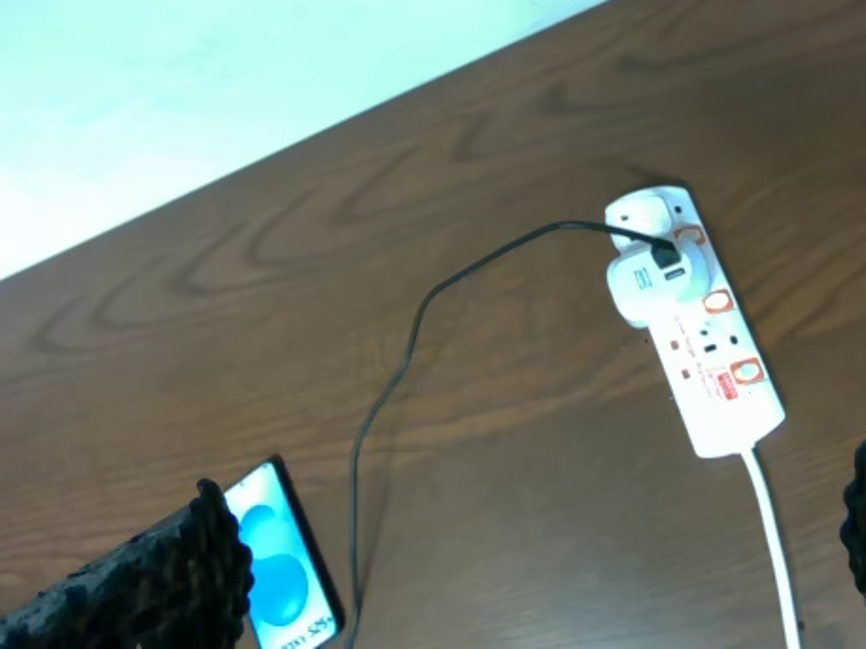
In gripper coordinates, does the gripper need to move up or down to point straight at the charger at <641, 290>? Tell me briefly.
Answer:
You'd move down.
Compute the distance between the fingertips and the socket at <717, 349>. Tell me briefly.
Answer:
The gap is 0.368 metres.
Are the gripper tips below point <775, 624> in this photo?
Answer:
No.
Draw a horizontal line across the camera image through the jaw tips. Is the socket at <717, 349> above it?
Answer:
Yes.
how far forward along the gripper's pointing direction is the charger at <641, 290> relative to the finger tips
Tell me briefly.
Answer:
Close to 0.326 metres.
